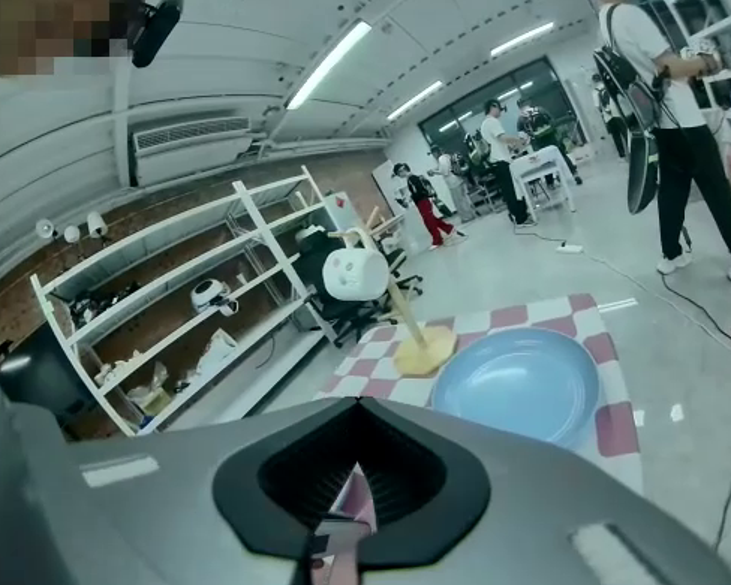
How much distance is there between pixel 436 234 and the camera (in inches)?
140.32

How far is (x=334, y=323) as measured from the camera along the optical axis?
8.772 ft

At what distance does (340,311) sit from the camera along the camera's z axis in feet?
6.121

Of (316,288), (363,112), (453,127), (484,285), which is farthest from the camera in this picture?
(453,127)

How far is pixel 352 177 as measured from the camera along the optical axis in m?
4.311

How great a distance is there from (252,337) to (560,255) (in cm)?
280.8

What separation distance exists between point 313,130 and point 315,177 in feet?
3.024

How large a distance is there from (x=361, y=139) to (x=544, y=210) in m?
3.592

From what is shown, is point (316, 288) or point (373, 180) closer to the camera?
point (316, 288)

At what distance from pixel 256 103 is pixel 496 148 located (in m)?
2.927

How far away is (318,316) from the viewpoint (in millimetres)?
2339

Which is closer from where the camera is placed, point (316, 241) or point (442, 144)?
point (316, 241)

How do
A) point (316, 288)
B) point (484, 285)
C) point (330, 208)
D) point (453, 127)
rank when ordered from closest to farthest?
point (484, 285), point (316, 288), point (330, 208), point (453, 127)

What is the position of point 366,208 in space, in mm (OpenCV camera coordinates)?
(18, -1702, 4393)

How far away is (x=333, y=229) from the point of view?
2.871m

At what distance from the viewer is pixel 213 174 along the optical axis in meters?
2.224

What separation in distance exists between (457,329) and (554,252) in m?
1.927

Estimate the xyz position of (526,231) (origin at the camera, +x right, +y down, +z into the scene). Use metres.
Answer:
(1.936, -0.725, 2.325)

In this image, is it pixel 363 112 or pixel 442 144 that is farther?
pixel 442 144

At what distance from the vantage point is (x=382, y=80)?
278.4 centimetres

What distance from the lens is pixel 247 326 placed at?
93.86 inches

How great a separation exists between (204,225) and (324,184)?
2.234 metres

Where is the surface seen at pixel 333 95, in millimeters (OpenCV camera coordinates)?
(-470, -2920, 2655)
